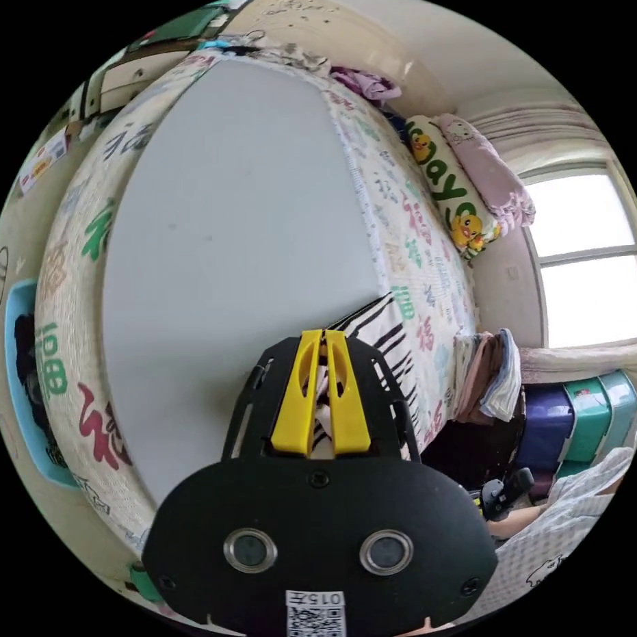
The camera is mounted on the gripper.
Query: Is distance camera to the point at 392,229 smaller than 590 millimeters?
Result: Yep.
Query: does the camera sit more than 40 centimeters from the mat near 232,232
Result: Nope.
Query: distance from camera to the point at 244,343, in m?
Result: The point at 244,343 sits about 0.189 meters away.
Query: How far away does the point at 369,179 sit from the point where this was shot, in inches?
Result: Approximately 16.3 inches.
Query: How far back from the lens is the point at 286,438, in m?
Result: Somewhere near 0.061 meters.
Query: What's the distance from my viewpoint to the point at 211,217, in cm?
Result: About 18.3 centimeters.
